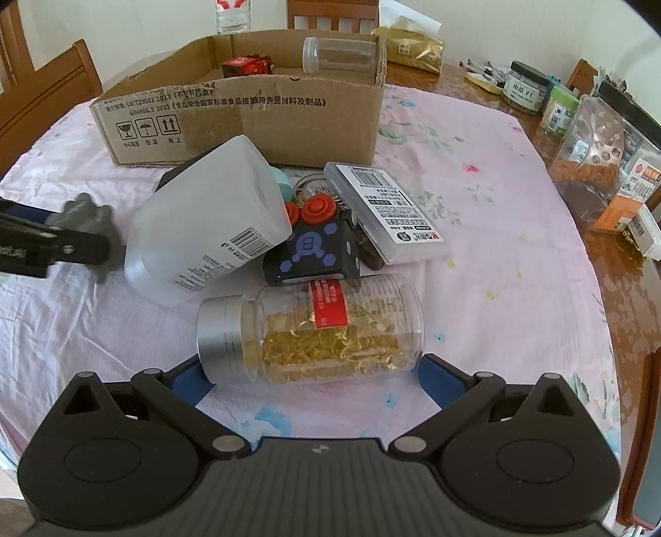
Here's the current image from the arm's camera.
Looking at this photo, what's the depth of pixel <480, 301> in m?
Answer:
0.172 meters
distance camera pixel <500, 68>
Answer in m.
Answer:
0.860 meters
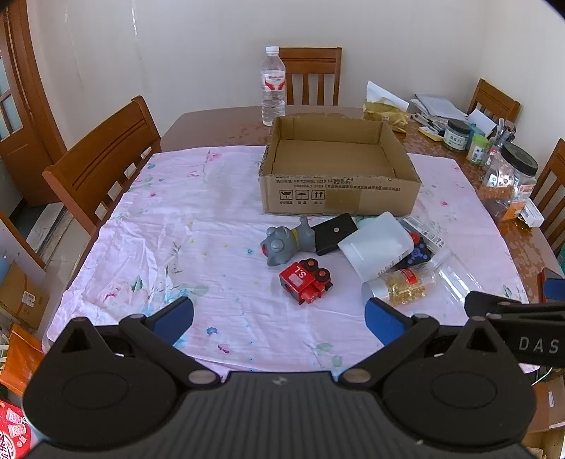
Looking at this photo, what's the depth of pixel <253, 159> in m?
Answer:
0.543 meters
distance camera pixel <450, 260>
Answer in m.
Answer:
0.347 meters
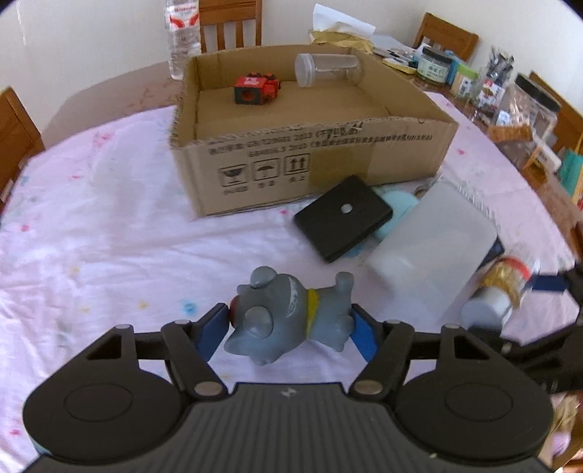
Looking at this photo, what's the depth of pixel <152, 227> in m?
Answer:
0.214 meters
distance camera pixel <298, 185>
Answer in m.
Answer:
0.220 meters
